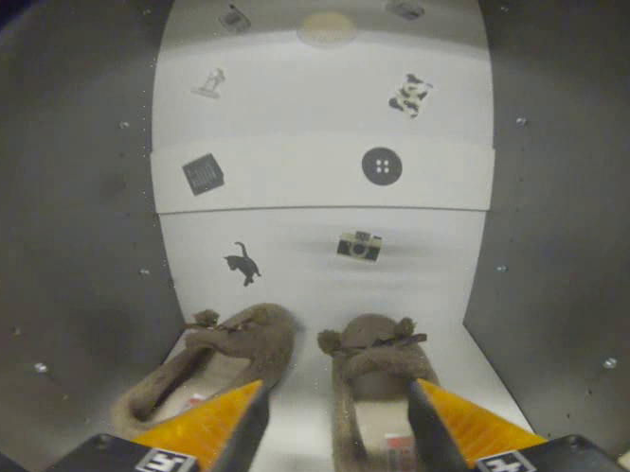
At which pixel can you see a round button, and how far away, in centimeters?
[382, 166], 25.7 centimeters

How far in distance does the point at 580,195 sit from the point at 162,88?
0.363 meters

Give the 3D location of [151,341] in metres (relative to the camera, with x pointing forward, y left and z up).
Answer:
(0.243, 0.159, -0.110)

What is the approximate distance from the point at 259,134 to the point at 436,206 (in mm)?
176

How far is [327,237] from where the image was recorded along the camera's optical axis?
0.903ft

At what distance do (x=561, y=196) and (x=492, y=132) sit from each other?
11.8cm

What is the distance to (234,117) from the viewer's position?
248mm

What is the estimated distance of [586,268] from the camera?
134 mm

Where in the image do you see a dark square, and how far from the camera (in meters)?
[204, 174], 0.263 meters

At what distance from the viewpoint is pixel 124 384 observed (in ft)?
0.612

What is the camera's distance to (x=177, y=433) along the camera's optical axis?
8.3cm

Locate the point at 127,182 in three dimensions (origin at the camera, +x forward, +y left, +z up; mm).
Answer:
(226, 164, 59)

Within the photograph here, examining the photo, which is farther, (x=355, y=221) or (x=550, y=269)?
(x=355, y=221)

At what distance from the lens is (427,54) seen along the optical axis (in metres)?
0.221

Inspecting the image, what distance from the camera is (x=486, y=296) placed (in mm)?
267

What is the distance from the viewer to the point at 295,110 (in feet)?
0.806

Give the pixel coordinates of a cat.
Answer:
[243,263]

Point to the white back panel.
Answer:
[322, 113]

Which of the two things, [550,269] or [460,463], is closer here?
[460,463]

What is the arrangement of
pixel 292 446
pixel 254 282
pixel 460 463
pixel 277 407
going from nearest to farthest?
pixel 460 463 < pixel 292 446 < pixel 277 407 < pixel 254 282

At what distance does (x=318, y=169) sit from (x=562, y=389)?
0.281 m

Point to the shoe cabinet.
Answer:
[34, 236]
